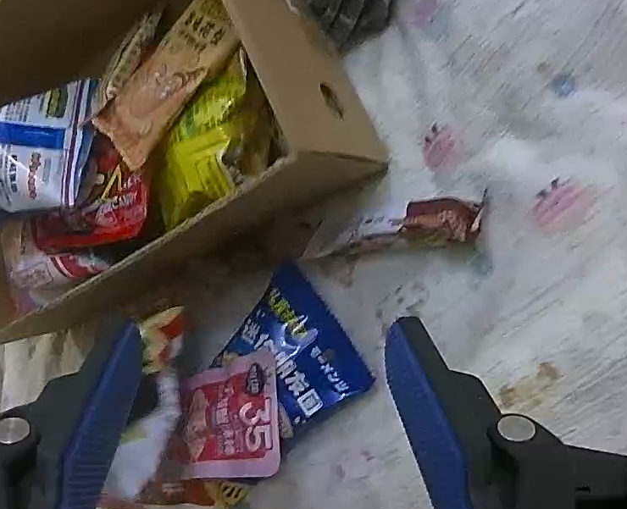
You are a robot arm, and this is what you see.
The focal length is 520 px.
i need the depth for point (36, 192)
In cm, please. Approximately 24.9 cm.
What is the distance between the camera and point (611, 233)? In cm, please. Approximately 16.2 cm.
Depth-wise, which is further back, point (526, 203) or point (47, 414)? Point (526, 203).
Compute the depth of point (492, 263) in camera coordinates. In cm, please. Approximately 19.9 cm.
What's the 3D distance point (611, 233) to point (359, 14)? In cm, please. Approximately 16.9 cm.
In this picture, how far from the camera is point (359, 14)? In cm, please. Approximately 25.2 cm.
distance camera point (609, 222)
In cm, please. Approximately 16.3 cm.
